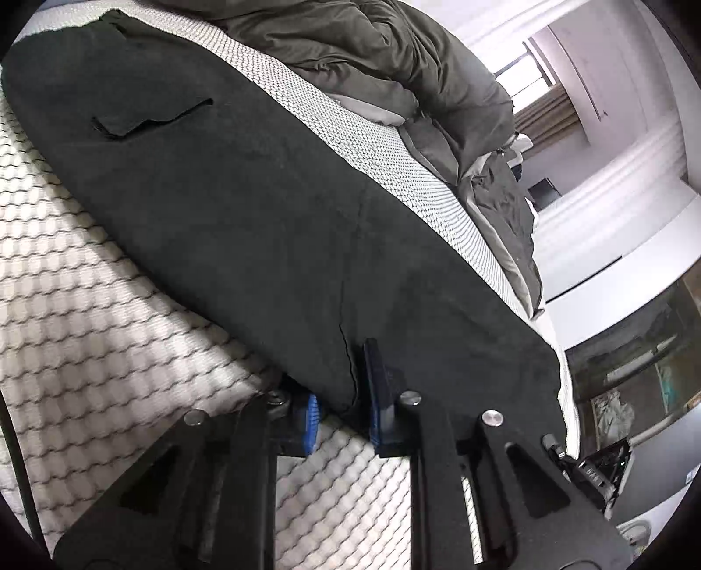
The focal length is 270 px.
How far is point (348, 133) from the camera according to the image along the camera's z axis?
0.390m

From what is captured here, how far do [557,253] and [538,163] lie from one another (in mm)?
2758

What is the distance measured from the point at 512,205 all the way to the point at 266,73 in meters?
1.046

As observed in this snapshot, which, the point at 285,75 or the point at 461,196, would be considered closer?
the point at 285,75

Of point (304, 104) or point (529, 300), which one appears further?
point (529, 300)

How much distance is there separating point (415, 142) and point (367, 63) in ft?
0.725

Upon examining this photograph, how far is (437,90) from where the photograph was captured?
0.570 metres

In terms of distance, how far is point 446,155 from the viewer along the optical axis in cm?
60.5

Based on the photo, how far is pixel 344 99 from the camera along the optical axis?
0.447m

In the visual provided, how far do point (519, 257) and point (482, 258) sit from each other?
26.3cm

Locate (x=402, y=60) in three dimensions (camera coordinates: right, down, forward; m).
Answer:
(0.134, -0.497, 0.462)

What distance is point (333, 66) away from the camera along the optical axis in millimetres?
404

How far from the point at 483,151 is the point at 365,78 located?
0.412 m

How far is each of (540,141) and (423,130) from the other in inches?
187.73

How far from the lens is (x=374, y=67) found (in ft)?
1.415

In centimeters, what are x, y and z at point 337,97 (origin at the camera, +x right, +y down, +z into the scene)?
(-1.3, -34.8, 43.9)

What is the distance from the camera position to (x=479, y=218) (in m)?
0.675

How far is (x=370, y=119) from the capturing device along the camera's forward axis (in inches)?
19.80

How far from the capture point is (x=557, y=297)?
7.063ft

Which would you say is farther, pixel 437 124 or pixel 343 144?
pixel 437 124

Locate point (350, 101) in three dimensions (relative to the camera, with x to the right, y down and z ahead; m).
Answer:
(0.012, -0.347, 0.453)
